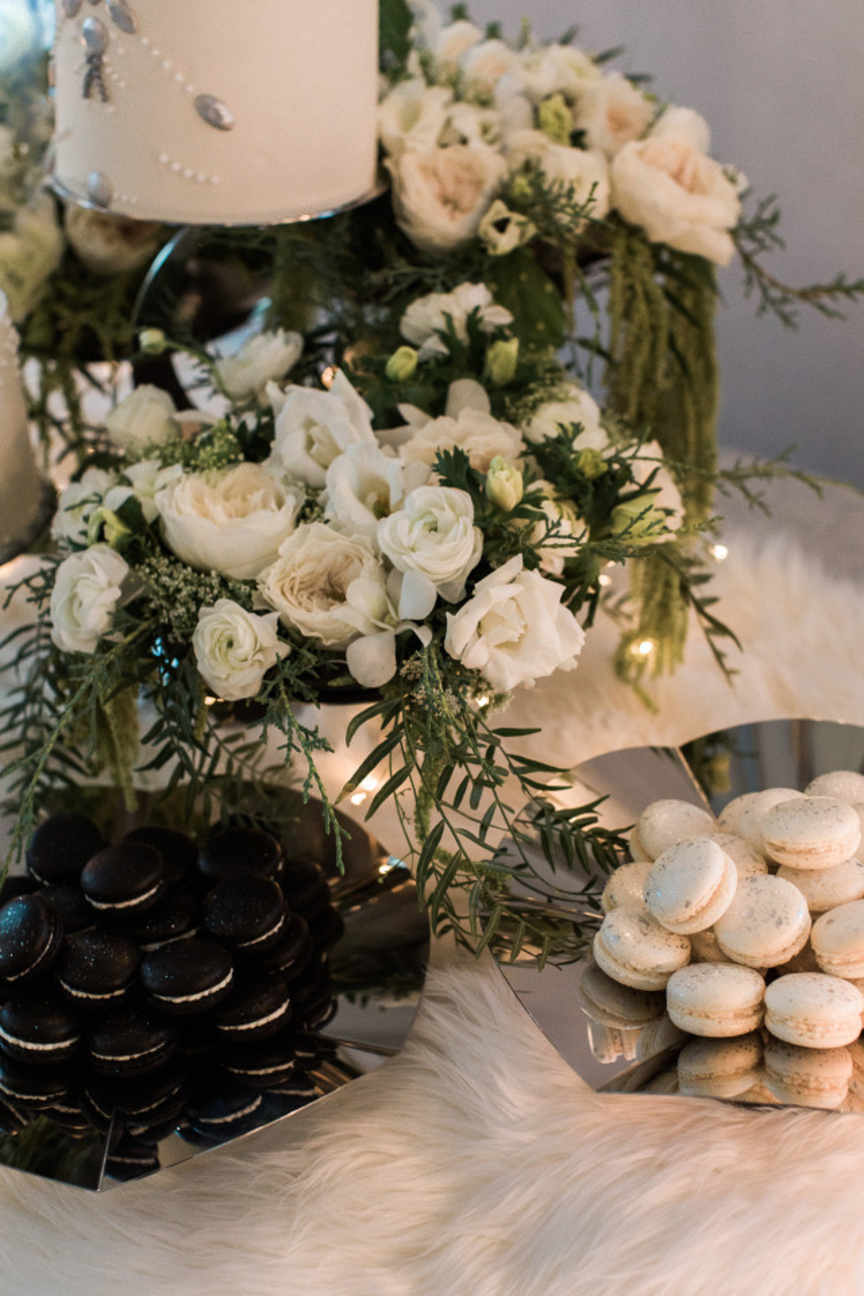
camera-to-black macaron seen at (188, 975) distance (cm) = 84
d(the black macaron seen at (188, 975), the white speckled macaron seen at (764, 922)) (cm) = 27
the white rose seen at (227, 519) distance from viewpoint (cm) = 90
the white speckled macaron seen at (764, 922) depth value (cm) = 82
closer: point (296, 1011) or the white lisianthus flower seen at (678, 189) = point (296, 1011)
camera-nearest of point (134, 250) and point (432, 1036) = point (432, 1036)
depth at point (826, 1019) (cm) = 80
